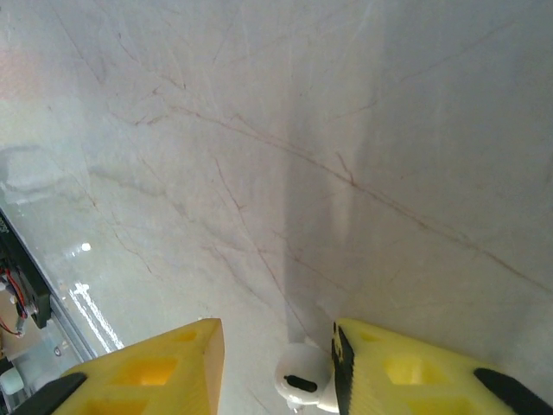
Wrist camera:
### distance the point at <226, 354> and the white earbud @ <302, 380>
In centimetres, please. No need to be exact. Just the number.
5

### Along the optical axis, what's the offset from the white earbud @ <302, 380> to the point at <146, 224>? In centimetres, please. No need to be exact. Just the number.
5

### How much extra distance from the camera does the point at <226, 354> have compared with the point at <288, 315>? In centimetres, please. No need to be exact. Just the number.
3

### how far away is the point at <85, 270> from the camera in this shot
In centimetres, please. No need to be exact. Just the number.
22

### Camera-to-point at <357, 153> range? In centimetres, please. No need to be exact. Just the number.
7

